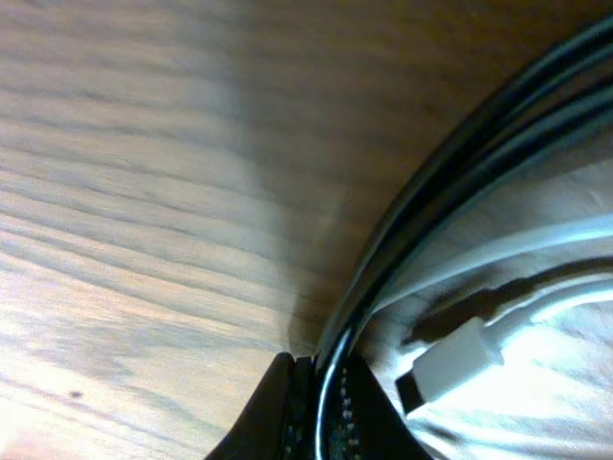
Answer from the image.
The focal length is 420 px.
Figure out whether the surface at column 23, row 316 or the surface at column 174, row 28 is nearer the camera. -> the surface at column 174, row 28
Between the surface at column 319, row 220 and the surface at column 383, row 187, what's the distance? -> roughly 0.5 inches
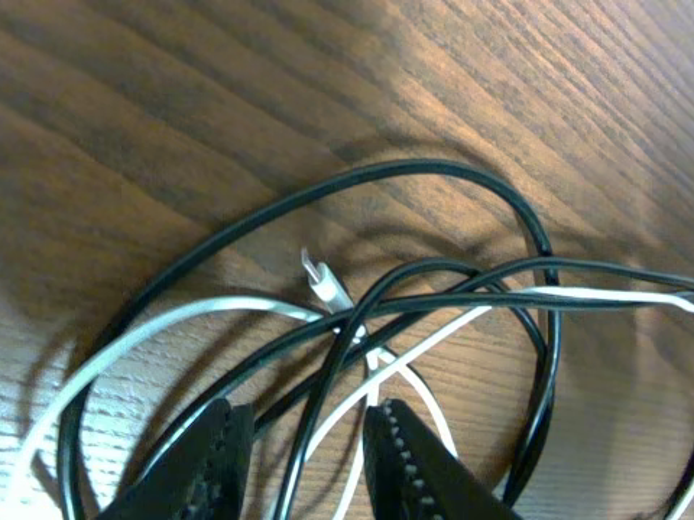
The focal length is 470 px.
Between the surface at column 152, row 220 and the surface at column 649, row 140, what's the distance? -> roughly 7.9 inches
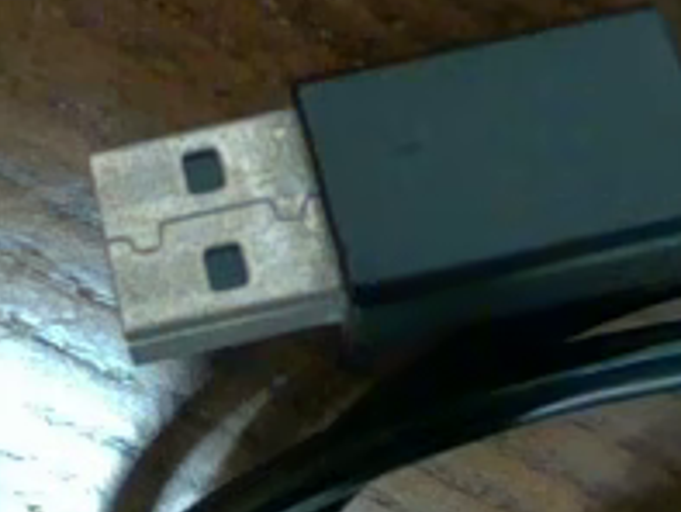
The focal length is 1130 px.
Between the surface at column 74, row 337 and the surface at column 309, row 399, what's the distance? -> roughly 0.7 inches
